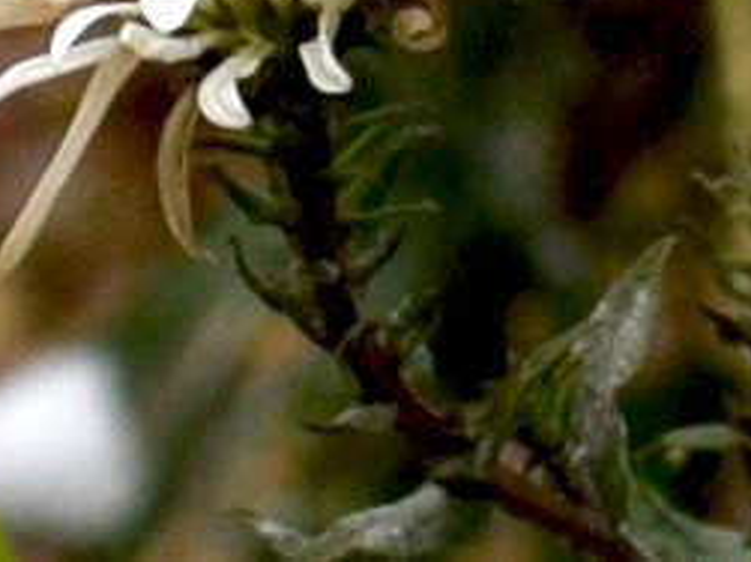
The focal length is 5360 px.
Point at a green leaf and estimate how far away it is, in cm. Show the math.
Pixel: (590, 387)
Edges: (561, 479), (650, 246)
Size in the image = sqrt((650 - 561)^2 + (479 - 246)^2) = 249 px
True size ≈ 1.1 cm
Distance = focal length * true size / size in the image = 5360 * 1.1 / 249 = 23.7 cm
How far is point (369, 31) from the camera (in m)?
0.237
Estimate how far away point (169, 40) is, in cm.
23.2
